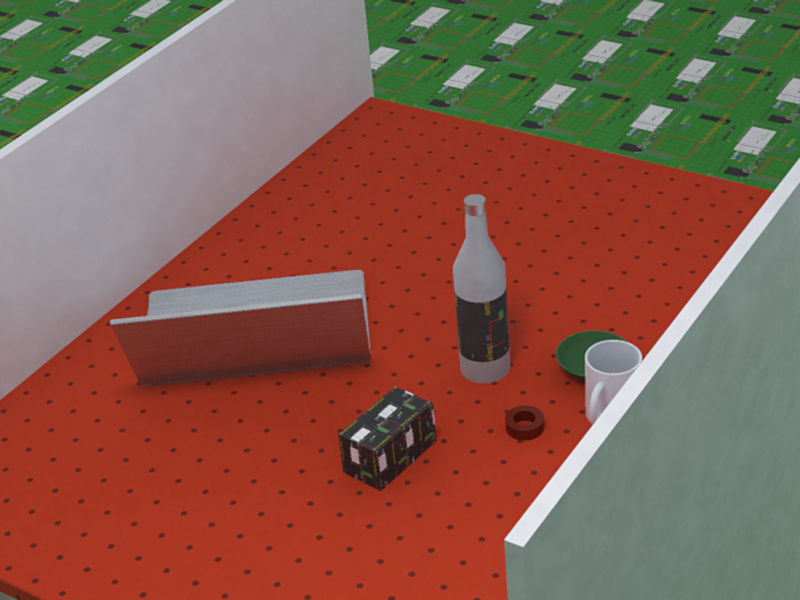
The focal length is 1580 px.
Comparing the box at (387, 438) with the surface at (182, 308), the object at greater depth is the surface at (182, 308).
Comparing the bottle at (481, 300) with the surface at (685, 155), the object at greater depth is the surface at (685, 155).
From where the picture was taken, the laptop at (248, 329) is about 2.28 m away.
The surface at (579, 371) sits 2.37 m from the camera.
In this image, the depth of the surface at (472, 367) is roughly 2.36 m.
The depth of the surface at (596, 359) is 2.27 m.
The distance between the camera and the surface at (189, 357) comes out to 2.35 m.
